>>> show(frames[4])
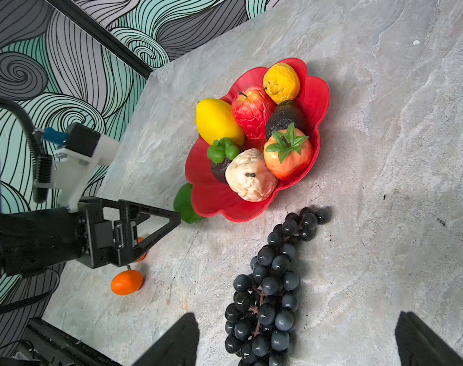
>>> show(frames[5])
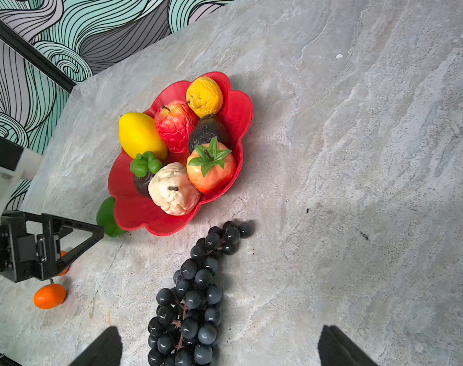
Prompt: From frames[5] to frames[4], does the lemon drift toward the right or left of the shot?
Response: right

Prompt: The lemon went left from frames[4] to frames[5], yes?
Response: yes

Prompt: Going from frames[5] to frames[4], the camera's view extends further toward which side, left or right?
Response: left

